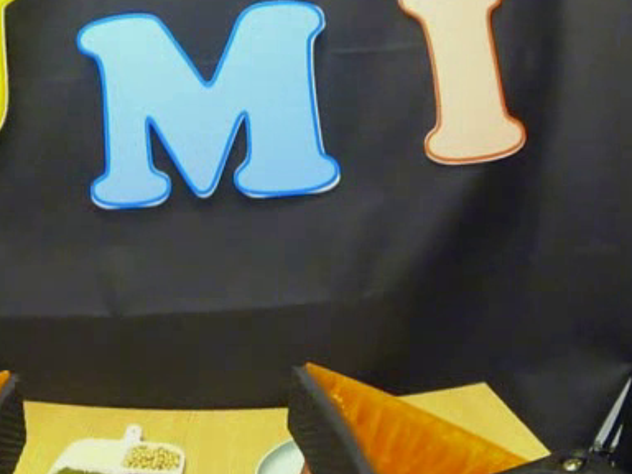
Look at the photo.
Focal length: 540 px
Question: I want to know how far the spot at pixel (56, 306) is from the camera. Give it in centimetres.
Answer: 71.3 centimetres.

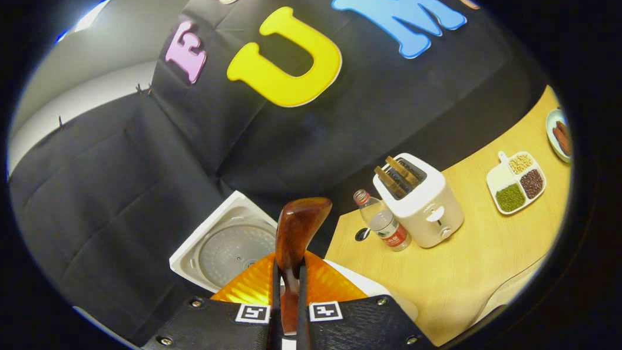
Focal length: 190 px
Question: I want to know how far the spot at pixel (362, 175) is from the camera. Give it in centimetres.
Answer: 66.9 centimetres.

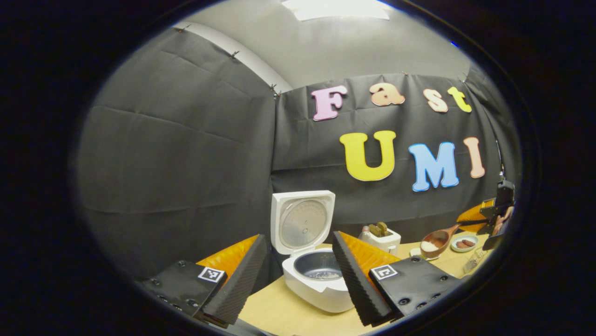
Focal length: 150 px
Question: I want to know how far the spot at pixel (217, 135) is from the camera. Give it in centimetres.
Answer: 70.3 centimetres.

